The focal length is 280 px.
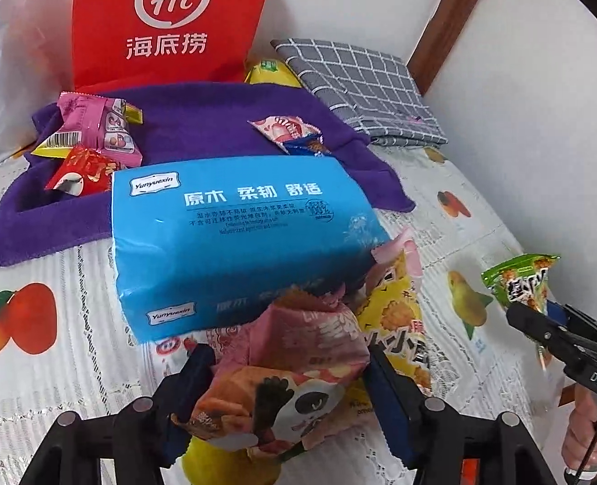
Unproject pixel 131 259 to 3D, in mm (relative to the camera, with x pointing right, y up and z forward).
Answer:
(-71, -5, 104)

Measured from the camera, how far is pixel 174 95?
0.925 ft

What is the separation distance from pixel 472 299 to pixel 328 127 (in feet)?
0.821

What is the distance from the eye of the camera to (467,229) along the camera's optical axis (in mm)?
327

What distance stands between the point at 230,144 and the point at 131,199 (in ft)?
0.558

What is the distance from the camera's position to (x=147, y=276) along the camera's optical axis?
0.335 feet

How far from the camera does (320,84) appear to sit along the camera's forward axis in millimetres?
351

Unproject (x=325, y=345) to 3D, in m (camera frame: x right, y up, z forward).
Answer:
(0.010, -0.036, 0.093)

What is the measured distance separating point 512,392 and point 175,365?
0.292 metres

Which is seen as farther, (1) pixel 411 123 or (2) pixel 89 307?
(1) pixel 411 123

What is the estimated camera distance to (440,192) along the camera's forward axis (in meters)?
0.365

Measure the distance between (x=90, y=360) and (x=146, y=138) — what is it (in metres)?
0.220

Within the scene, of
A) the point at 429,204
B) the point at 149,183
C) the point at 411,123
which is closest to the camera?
the point at 149,183

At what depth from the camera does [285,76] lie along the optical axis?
362 mm

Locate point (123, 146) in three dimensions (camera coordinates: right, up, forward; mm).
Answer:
(-144, 86, 192)

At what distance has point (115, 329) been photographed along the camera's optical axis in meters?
0.131

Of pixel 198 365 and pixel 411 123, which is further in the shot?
pixel 411 123

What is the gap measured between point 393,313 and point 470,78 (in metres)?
0.663

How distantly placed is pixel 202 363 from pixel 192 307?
37 mm

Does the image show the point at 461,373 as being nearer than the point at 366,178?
Yes

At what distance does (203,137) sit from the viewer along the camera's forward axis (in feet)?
0.880

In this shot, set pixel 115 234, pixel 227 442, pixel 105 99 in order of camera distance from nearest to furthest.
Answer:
pixel 227 442
pixel 115 234
pixel 105 99

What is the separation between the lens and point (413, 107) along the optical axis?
504mm
